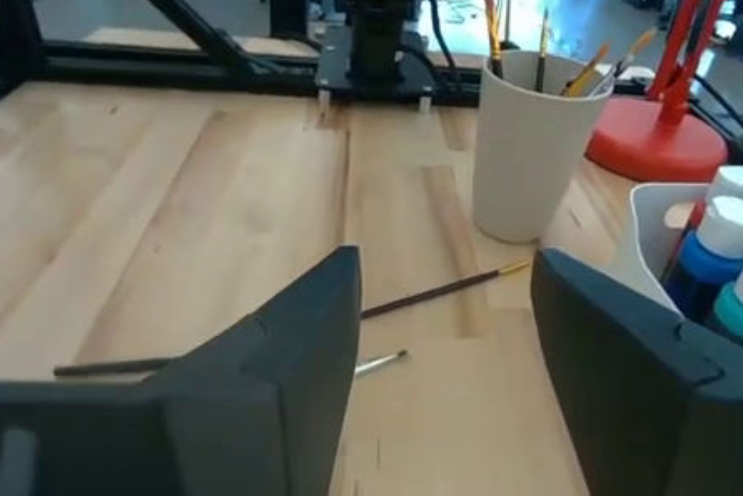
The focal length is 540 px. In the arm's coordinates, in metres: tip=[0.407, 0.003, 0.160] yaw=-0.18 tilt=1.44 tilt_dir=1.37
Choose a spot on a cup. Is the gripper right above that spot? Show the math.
Cup: pixel (533, 126)
Where the gripper would land: below the picture
Gap right in the picture: about 0.075 m
Gap up in the picture: about 0.232 m
Picture right, in the arm's axes = (cos(yaw), sin(yaw)) = (cos(-0.18), sin(-0.18)) = (0.984, -0.179)
Picture up, in the arm's axes = (-sin(yaw), cos(yaw)) = (0.179, 0.984)
Move = gap right * picture right + gap up * picture up = 0.075 * (0.984, -0.179) + 0.232 * (0.179, 0.984) = (0.115, 0.215) m
Target = tip + move = (0.407, 0.003) + (0.115, 0.215) = (0.522, 0.218) m
Distance to move = sqrt(0.115^2 + 0.215^2) = 0.244 m
Lined up (within 0.02 m)? 0.244 >= 0.02, so no
